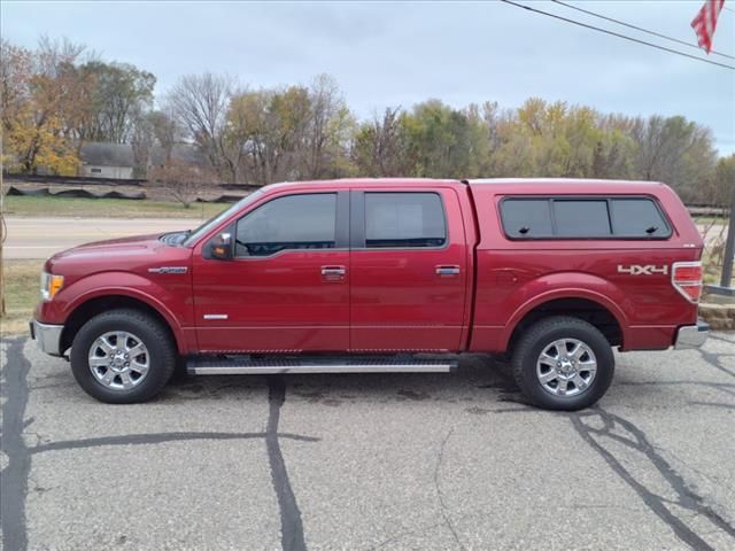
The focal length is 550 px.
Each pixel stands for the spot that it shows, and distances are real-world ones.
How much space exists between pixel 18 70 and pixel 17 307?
126ft

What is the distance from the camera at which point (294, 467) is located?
365 centimetres

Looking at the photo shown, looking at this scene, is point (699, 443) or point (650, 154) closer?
point (699, 443)

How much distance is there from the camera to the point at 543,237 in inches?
183

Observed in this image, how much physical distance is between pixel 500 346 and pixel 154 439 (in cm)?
286

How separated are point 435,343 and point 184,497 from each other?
236 centimetres

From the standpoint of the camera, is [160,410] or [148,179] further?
[148,179]

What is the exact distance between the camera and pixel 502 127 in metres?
52.0

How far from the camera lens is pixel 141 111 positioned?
2758 inches

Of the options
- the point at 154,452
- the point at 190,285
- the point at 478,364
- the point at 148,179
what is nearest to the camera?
the point at 154,452

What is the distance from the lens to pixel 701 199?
104 feet

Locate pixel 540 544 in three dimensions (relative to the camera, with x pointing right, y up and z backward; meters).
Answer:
(0.90, -1.40, -2.88)

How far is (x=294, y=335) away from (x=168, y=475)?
1.54 m

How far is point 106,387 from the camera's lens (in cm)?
464

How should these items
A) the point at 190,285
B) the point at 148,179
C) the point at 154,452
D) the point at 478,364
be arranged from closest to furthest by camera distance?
1. the point at 154,452
2. the point at 190,285
3. the point at 478,364
4. the point at 148,179

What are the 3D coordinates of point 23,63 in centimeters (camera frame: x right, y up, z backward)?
(-2379, 1466, -3825)

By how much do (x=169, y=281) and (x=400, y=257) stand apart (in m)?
1.92

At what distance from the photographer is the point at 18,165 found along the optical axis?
43719mm

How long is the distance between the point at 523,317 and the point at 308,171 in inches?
1167

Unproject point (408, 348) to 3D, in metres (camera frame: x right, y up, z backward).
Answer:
(0.35, -0.63, -4.77)

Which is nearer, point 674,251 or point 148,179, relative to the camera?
point 674,251

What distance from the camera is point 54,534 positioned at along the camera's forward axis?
290 cm

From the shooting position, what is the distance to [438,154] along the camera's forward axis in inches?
1334
